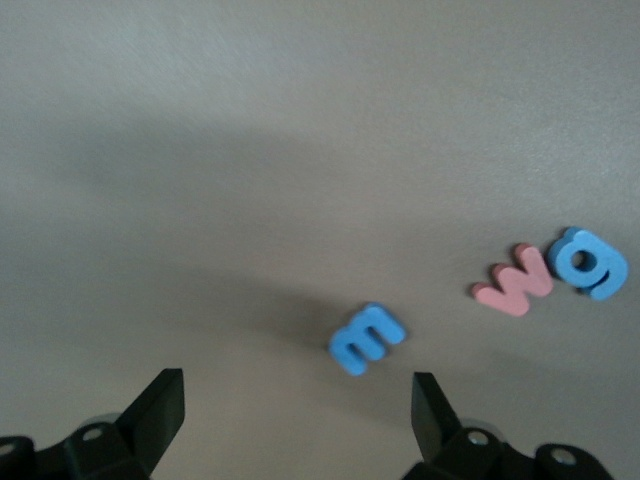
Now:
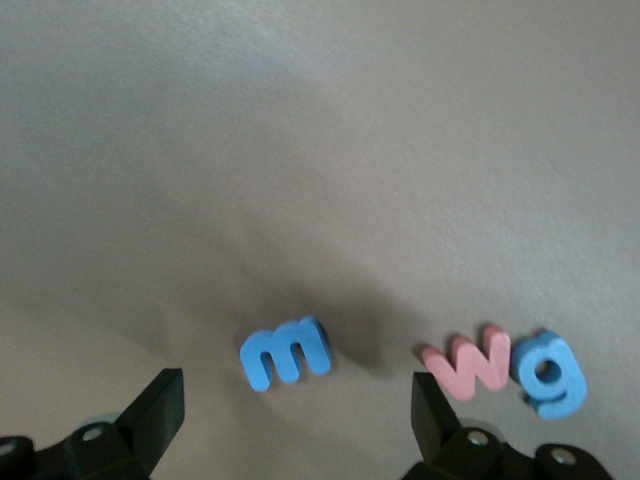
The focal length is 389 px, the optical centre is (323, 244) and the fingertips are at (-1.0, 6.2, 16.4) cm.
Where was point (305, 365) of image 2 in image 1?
[384, 340]
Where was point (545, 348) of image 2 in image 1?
[571, 243]
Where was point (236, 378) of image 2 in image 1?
[333, 372]
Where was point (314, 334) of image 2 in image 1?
[379, 314]
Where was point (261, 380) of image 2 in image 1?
[356, 366]
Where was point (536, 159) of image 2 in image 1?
[488, 99]
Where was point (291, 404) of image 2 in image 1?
[387, 376]
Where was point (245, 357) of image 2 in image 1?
[335, 354]
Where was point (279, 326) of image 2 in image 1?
[350, 320]
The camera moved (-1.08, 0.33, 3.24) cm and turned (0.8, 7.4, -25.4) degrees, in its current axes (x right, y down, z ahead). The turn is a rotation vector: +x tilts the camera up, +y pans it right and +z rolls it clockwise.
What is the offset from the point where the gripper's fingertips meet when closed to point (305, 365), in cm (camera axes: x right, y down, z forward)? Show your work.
Match in image 1: (384, 340)
Lens distortion: small
Corrected for the turn = (384, 340) rotated by (-0.8, -7.4, 25.4) degrees = (287, 351)
Parallax in x = 287 - 305 = -18 px
Pixels from centre = 287 - 323 = -36 px
Depth = (focal length · move right - pixels from centre · move ahead) / parallax = (389 · (-1.08) - (-36) · 3.24) / (-18) = (-420.12 - (-116.64)) / (-18) = -303.48 / (-18) = 16.9 cm
Right of the camera = (x - centre x) · depth / focal length = (305 - 323) · 16.9 / 389 = -0.8 cm
Down from the camera = (y - centre y) · depth / focal length = (365 - 244) · 16.9 / 389 = 5.3 cm
Offset = (right, down, depth) - fingertips = (-0.8, 5.3, 16.9) - (-1.0, 6.2, 16.4) = (0.2, -0.9, 0.5) cm
Between the fingers? yes
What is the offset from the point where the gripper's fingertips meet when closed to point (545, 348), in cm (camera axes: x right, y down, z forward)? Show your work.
Match in image 1: (571, 243)
Lens distortion: small
Corrected for the turn = (571, 243) rotated by (-0.8, -7.4, 25.4) degrees = (485, 337)
Parallax in x = 485 - 545 = -60 px
Pixels from centre = 485 - 323 = 162 px
Depth = (focal length · move right - pixels from centre · move ahead) / parallax = (389 · (-1.08) - 162 · 3.24) / (-60) = (-420.12 - 524.88) / (-60) = -945 / (-60) = 15.8 cm
Right of the camera = (x - centre x) · depth / focal length = (545 - 323) · 15.8 / 389 = 9.0 cm
Down from the camera = (y - centre y) · depth / focal length = (348 - 244) · 15.8 / 389 = 4.2 cm
Offset = (right, down, depth) - fingertips = (9.0, 4.2, 15.8) - (-1.0, 6.2, 16.4) = (10.0, -2.0, -0.6) cm
Between the fingers? no
